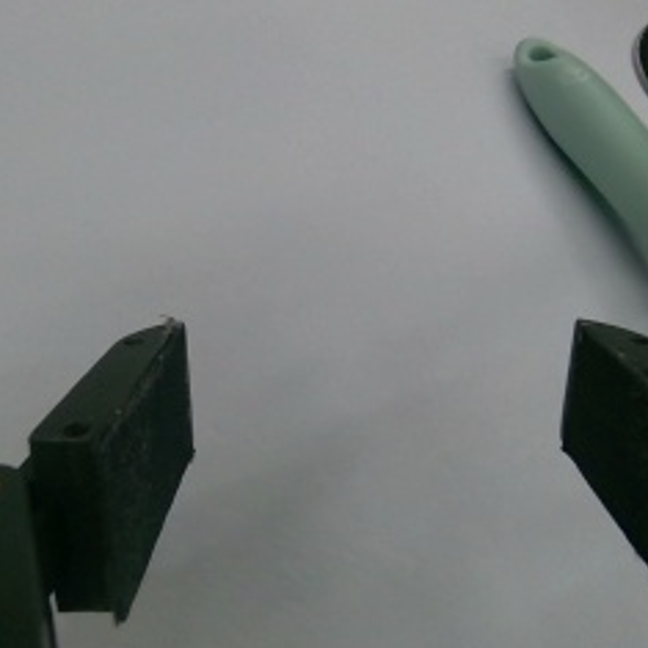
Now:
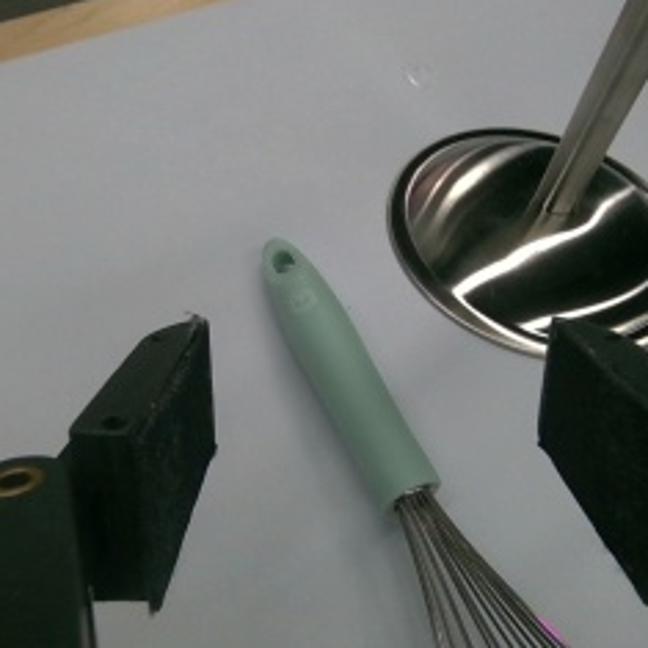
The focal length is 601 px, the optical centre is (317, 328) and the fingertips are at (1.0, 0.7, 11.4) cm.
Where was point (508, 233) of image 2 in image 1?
out of view
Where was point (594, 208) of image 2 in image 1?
out of view
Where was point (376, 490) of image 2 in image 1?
out of view
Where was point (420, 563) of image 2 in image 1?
out of view
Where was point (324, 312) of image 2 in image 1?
[592, 85]
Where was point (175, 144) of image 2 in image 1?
out of view
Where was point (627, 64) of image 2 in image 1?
out of view
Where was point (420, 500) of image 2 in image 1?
out of view
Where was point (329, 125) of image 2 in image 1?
out of view
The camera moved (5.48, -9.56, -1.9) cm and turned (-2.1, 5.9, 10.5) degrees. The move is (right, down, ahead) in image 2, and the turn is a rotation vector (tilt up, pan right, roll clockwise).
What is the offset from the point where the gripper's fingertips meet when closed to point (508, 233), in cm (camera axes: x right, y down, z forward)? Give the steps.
Match in image 1: out of view, so can't triangulate
Estimated depth ≈ 27.4 cm
Right of the camera = (x - centre x) · depth / focal length = (508 - 317) · 27.4 / 601 = 8.7 cm
Down from the camera = (y - centre y) · depth / focal length = (233 - 328) · 27.4 / 601 = -4.3 cm
Offset = (right, down, depth) - fingertips = (8.7, -4.3, 27.4) - (1.0, 0.7, 11.4) = (7.7, -5.0, 16.0) cm
Between the fingers? no
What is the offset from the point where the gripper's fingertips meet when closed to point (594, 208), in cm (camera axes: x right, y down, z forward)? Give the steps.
Match in image 1: out of view, so can't triangulate
Estimated depth ≈ 28.7 cm
Right of the camera = (x - centre x) · depth / focal length = (594 - 317) · 28.7 / 601 = 13.2 cm
Down from the camera = (y - centre y) · depth / focal length = (208 - 328) · 28.7 / 601 = -5.7 cm
Offset = (right, down, depth) - fingertips = (13.2, -5.7, 28.7) - (1.0, 0.7, 11.4) = (12.2, -6.4, 17.3) cm
Between the fingers? no
